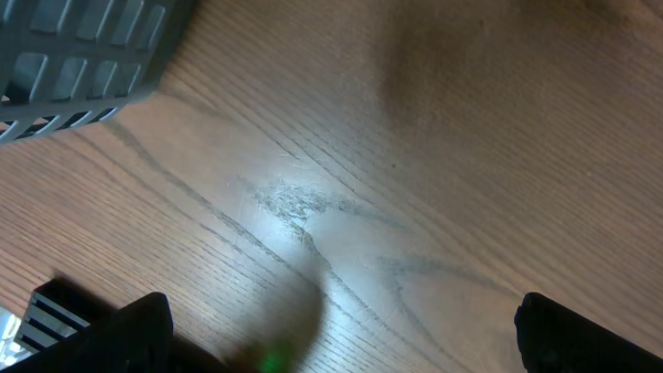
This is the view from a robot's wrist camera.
How far does the surface at (417,115) lie from the point of view of this shot in cm?
24.3 centimetres
Which is the closer of the two, the surface at (524,290) or the surface at (641,80)?
The surface at (641,80)
closer one? the surface at (543,132) / the surface at (100,148)
The surface at (543,132)
What is the depth value of the surface at (508,267) in cm?
25.9 centimetres
Based on this photo, what's the distance between the surface at (424,82) and the surface at (417,115) in cm?
2.2 centimetres
At what distance from the camera does the surface at (424,82) appear in cm?
23.8 centimetres
